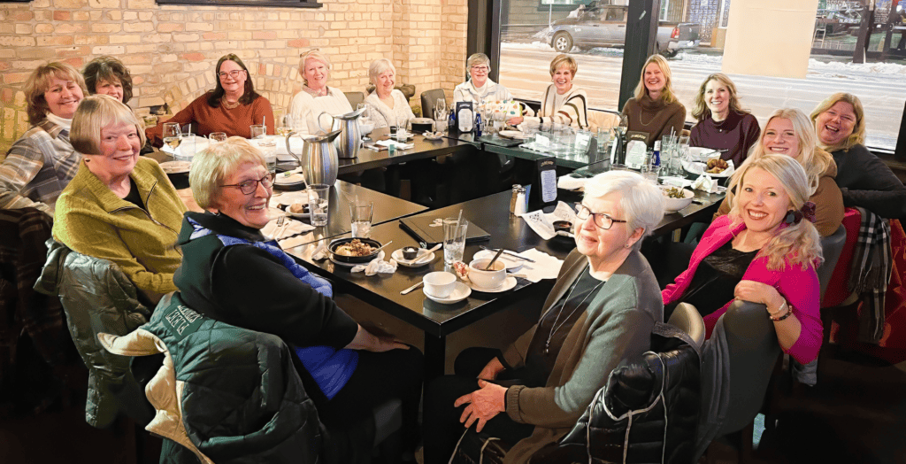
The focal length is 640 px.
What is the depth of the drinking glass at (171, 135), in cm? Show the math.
Edge pixels: (171, 122), (171, 148)
True size ≈ 15.0 cm
Size in the image = 148 − 122 = 26 px
Distance from the camera = focal length × true size / size in the image = 640 × 15.0 / 26 = 369.2 cm
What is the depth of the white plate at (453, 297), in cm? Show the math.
Edge pixels: (427, 298), (471, 289)
True size ≈ 13.9 cm
Size in the image = √((471 − 427)² + (298 − 289)²) = 45 px
Distance from the camera = focal length × true size / size in the image = 640 × 13.9 / 45 = 197.7 cm
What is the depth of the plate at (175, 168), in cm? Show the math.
Edge pixels: (160, 166), (191, 163)
True size ≈ 16.1 cm
Size in the image = √((191 − 160)² + (166 − 163)²) = 31 px
Distance from the camera = focal length × true size / size in the image = 640 × 16.1 / 31 = 332.4 cm
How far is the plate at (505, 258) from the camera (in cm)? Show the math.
Edge pixels: (472, 258), (529, 263)
True size ≈ 20.1 cm
Size in the image = √((529 − 472)² + (263 − 258)²) = 57 px
Distance from the camera = focal length × true size / size in the image = 640 × 20.1 / 57 = 225.7 cm
